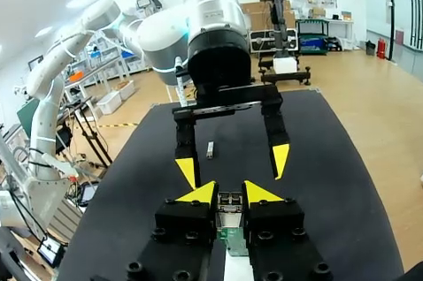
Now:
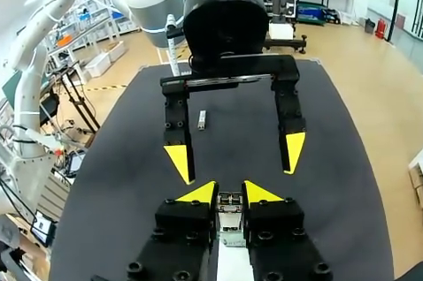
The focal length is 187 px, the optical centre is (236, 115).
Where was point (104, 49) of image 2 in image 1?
[115, 88]
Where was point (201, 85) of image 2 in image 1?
[205, 113]
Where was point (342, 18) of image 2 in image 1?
[344, 45]
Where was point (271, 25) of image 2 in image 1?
[275, 60]
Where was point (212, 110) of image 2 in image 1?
[219, 140]
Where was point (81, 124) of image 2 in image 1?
[93, 158]
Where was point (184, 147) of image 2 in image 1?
[191, 159]
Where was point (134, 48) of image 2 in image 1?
[144, 87]
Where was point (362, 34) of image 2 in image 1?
[364, 58]
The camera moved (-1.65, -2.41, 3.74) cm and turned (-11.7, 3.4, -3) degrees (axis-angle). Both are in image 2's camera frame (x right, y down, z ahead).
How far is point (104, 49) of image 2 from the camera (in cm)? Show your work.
Match in image 1: (115, 88)
Lens distortion: too large to triangulate
Depth ≈ 262.6 cm
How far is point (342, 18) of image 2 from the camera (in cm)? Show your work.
Match in image 1: (344, 45)
Lens distortion: too large to triangulate
Depth ≈ 326.2 cm
